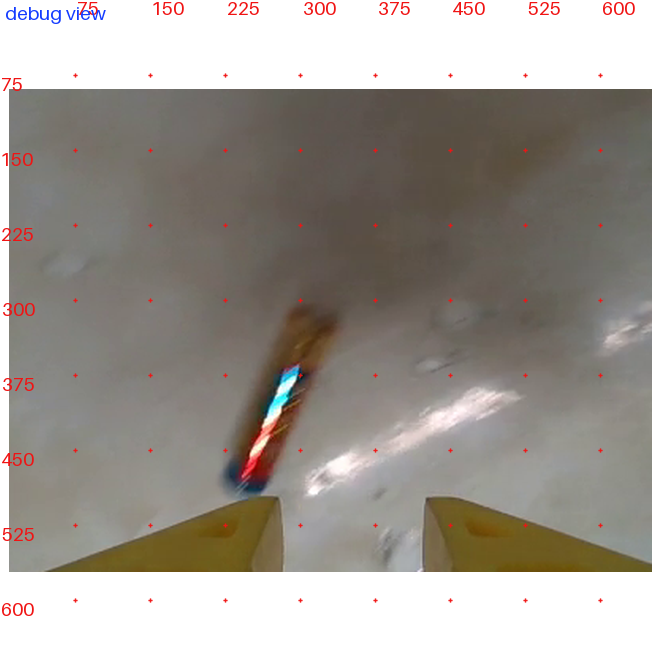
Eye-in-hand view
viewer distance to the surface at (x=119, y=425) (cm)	14.5
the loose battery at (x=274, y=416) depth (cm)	13.5
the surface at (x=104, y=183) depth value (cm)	12.4
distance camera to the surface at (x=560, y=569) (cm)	7.2
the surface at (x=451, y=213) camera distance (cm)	11.1
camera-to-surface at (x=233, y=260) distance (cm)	12.4
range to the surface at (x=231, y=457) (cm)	14.1
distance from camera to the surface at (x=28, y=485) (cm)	15.8
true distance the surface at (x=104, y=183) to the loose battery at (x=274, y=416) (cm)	5.9
